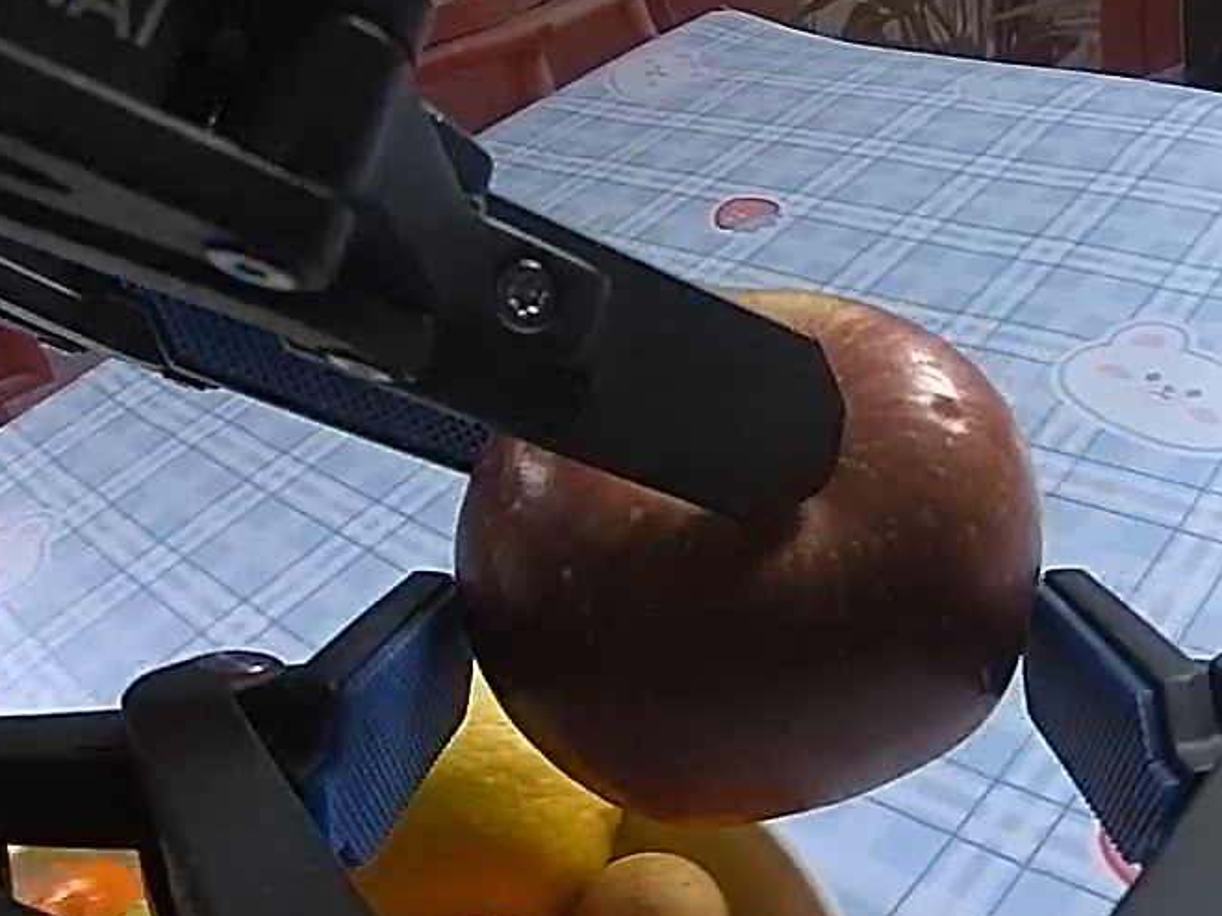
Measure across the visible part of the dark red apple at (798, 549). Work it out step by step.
Actual size: about 5.5 cm
Endpoints: (513, 717), (1013, 423)
Apparent size = sqrt((1013 - 513)^2 + (717 - 423)^2) = 580 px
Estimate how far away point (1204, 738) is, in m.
0.091
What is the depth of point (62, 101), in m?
0.066
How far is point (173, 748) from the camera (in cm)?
8.0
